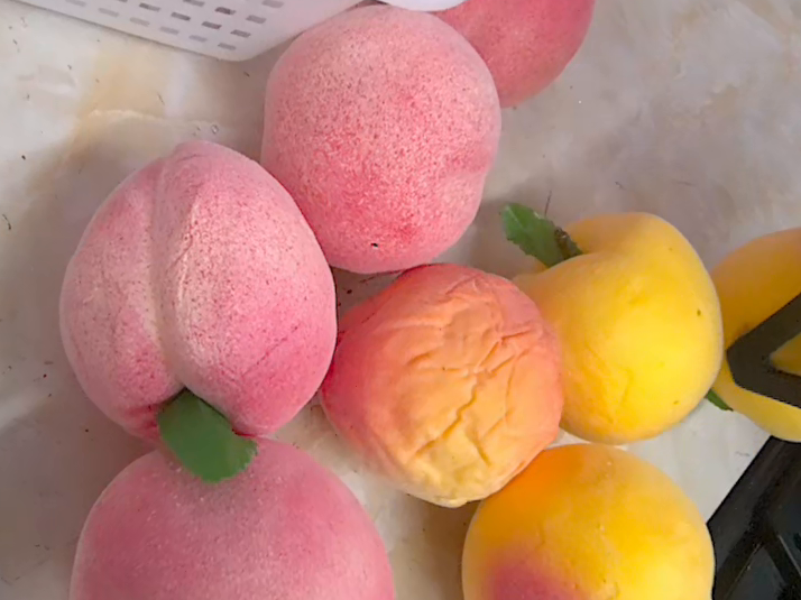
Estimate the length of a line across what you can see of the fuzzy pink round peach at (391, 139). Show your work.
Real size ≈ 7.6 cm
Opposite edges: (315, 27), (457, 238)
Apparent size = sqrt((457 - 315)^2 + (238 - 27)^2) = 254 px
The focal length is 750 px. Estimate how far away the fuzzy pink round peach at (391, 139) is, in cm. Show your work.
Depth = focal length * real size / apparent size = 750 * 7.6 / 254 = 22.4 cm
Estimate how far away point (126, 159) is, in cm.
25.8
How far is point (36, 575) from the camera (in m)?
0.206
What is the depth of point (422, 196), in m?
0.226
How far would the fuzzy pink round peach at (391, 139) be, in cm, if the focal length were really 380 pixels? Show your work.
Depth = focal length * real size / apparent size = 380 * 7.6 / 254 = 11.4 cm
